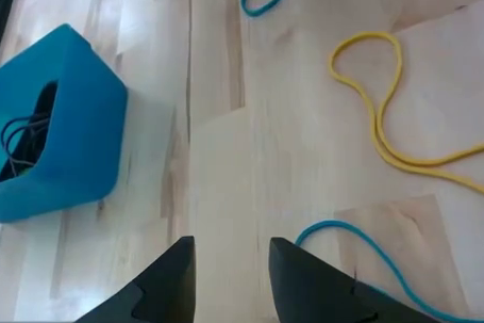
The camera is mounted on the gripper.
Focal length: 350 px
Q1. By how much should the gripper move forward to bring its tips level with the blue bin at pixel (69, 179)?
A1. 4.9in.

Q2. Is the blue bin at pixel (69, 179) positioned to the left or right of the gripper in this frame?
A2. Left.

